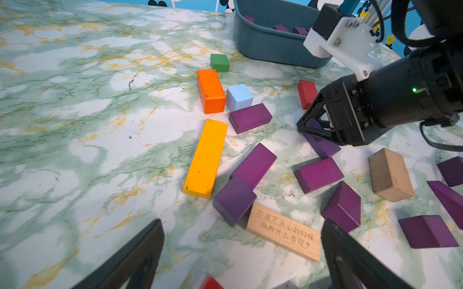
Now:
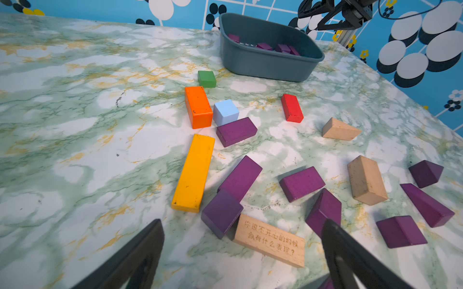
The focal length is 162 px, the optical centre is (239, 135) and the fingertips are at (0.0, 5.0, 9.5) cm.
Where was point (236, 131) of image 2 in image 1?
[249, 117]
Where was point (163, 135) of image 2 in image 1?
[175, 119]
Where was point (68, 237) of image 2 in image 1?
[83, 215]
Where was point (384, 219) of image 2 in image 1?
[407, 217]
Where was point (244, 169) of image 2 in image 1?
[257, 157]
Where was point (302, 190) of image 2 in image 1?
[319, 181]
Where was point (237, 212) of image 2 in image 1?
[250, 201]
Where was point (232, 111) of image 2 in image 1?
[246, 96]
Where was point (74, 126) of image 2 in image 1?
[88, 107]
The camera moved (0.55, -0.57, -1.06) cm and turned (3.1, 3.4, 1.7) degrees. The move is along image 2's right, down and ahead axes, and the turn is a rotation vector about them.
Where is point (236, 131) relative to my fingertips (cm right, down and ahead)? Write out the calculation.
Same point in image 1: (249, 117)
Lens distortion: small
Without the rotation = (249, 117) rotated by (-3.1, -3.4, -1.7) degrees = (239, 126)
Shift in y = 126 - 131 = -5 px, too small to triangulate
Estimated depth ≈ 24.8 cm
Right of the camera = (x - centre x) × depth / focal length = (236 - 239) × 24.8 / 162 = -0.5 cm
Down from the camera = (y - centre y) × depth / focal length = (131 - 135) × 24.8 / 162 = -0.6 cm
From the fingertips = (right, down, depth) - fingertips = (-0.5, -0.6, 24.8) - (0.0, 5.0, 9.5) = (-0.5, -5.6, 15.3) cm
Would closing now pinch that exact spot? no
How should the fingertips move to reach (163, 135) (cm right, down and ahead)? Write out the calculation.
Same point in image 1: (175, 119)
Lens distortion: small
Without the rotation = (175, 119) rotated by (-3.1, -3.4, -1.7) degrees = (164, 130)
Shift in y = 130 - 135 = -5 px, too small to triangulate
Estimated depth ≈ 22.9 cm
Right of the camera = (x - centre x) × depth / focal length = (163 - 239) × 22.9 / 162 = -10.7 cm
Down from the camera = (y - centre y) × depth / focal length = (135 - 135) × 22.9 / 162 = 0.0 cm
From the fingertips = (right, down, depth) - fingertips = (-10.7, 0.0, 22.9) - (0.0, 5.0, 9.5) = (-10.7, -5.0, 13.4) cm
Would closing now pinch that exact spot? no
